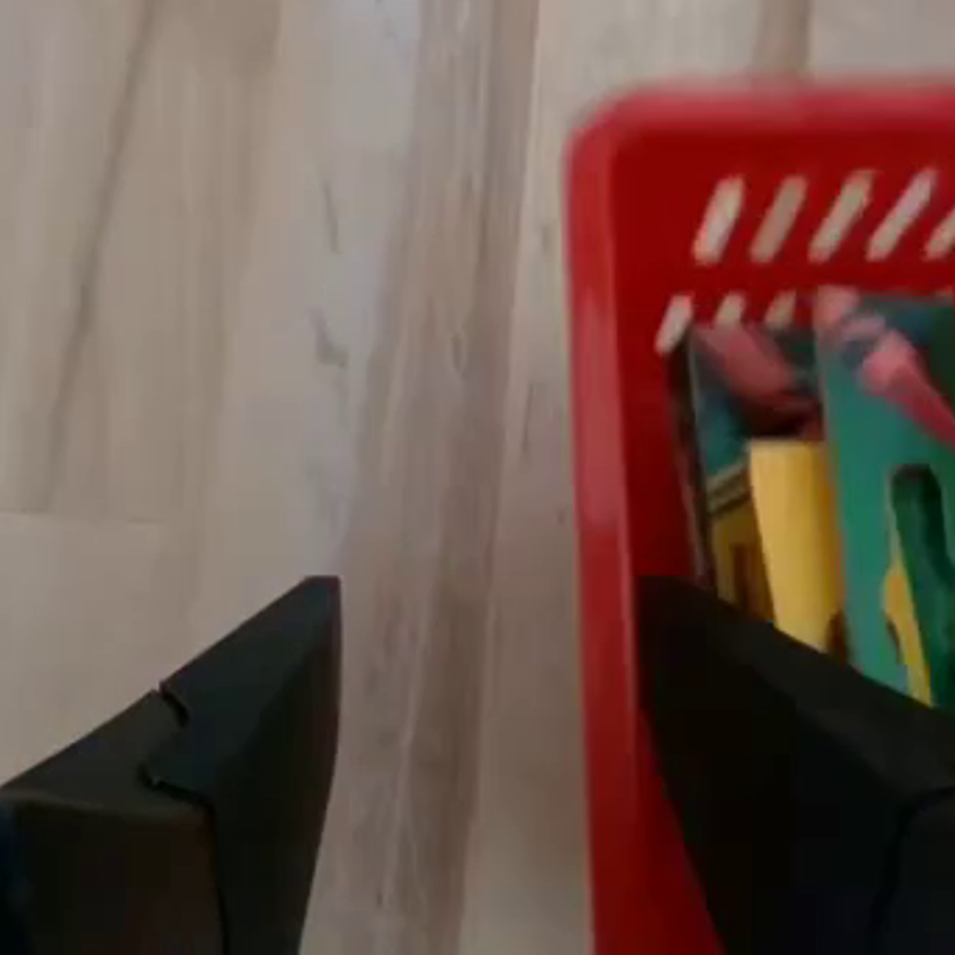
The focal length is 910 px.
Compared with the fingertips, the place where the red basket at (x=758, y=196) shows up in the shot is higher.
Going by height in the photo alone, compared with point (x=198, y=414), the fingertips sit lower.
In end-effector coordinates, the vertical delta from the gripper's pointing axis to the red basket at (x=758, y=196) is 5 cm up.
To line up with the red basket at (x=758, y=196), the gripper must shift right.
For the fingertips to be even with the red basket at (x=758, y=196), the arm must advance 1 cm.
